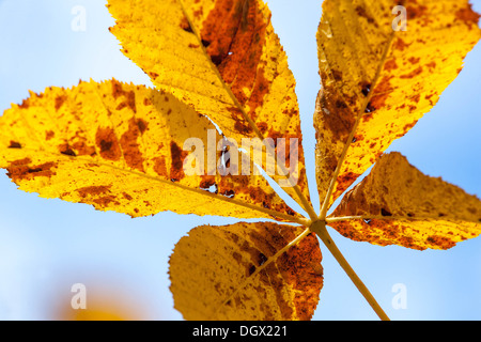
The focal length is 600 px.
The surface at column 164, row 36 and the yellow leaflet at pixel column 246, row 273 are 0.10 m apart.
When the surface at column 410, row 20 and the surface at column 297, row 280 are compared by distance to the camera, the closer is the surface at column 410, row 20.
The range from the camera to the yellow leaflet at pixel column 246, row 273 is 0.26 m.
